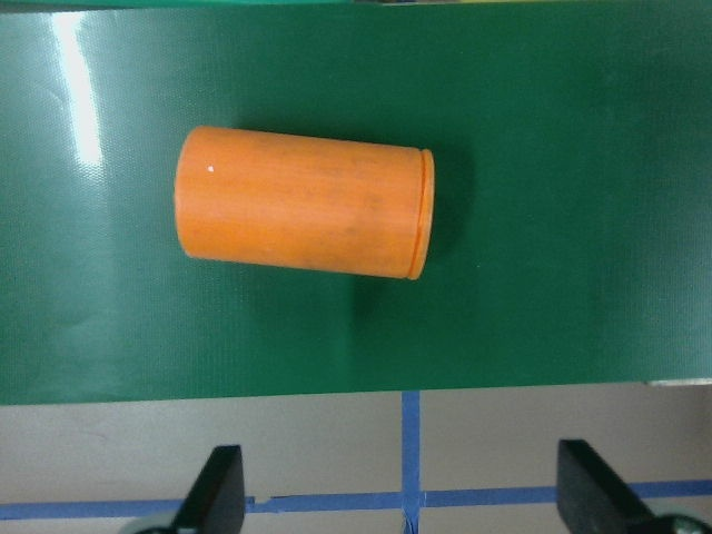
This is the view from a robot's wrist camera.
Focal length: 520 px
> What depth does the camera see the point at (371,507) at (centimeters)? No need to be exact. Number only.
29
> What is the depth value of the point at (228,392) (centimeters)? No need to be exact. Number only.
21
> How far is the point at (344,199) from me, looking through this camera (centimeters)? No need to be exact. Number only.
17
> Which would the camera see as farther away: the point at (339,476) or the point at (402,315)?
point at (339,476)
> What distance is the point at (90,274) from the camera at (centimeters)? No need to be exact. Number only.
20
> Any idea how far the point at (371,507) is from the point at (344,199) (centimeters)? No need to be exact. Number only.
20
